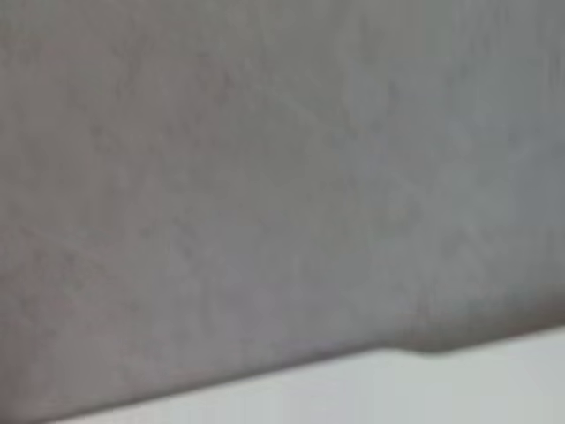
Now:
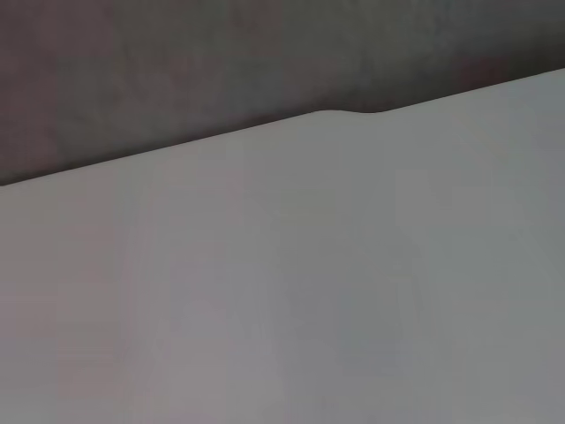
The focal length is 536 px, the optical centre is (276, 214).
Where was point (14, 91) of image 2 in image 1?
[89, 338]
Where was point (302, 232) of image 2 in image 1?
out of view
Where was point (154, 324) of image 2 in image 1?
out of view
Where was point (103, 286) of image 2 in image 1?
out of view
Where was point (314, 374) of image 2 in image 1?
out of view
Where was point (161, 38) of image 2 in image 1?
[230, 292]
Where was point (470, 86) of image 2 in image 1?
[524, 339]
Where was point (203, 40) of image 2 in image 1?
[268, 293]
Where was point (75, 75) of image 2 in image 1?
[148, 324]
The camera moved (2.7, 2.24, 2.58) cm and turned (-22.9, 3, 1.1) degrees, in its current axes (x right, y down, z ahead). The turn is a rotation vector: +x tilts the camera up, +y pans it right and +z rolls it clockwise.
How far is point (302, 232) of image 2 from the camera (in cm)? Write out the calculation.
Match in image 1: out of view, so can't triangulate
Depth ≈ 40.9 cm
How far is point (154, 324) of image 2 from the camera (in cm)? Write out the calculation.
Match in image 1: out of view, so can't triangulate
Depth ≈ 38.4 cm
